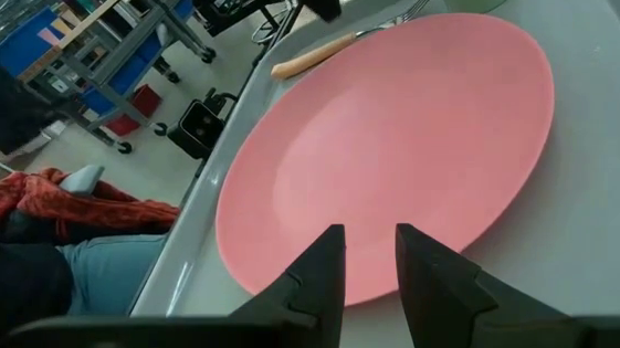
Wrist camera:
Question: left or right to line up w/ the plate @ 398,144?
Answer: Right, judging by the image.

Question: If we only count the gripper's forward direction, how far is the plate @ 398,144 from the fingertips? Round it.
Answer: About 0.14 meters.

